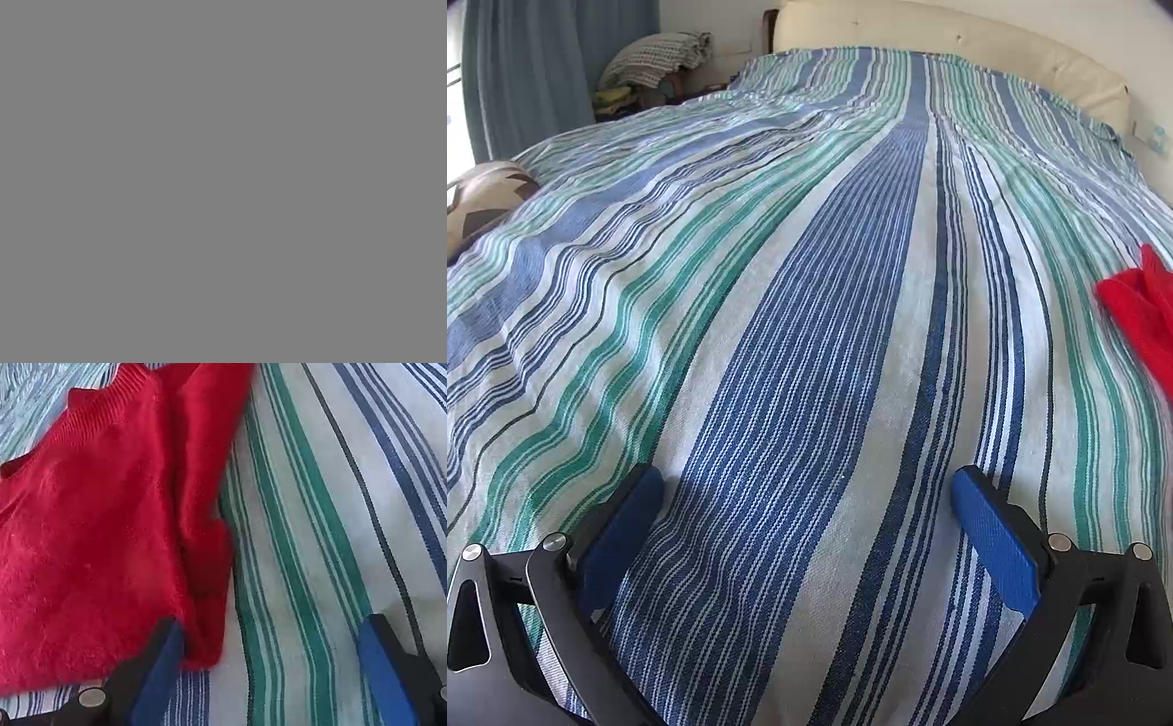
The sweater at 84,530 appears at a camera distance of 0.180 m.
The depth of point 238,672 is 0.113 m.
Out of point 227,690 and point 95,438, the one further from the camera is point 95,438.
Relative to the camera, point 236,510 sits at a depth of 0.151 m.
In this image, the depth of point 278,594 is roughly 0.120 m.
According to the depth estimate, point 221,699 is 0.111 m from the camera.
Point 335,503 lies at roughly 0.124 m from the camera.
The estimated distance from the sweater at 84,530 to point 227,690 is 0.113 m.
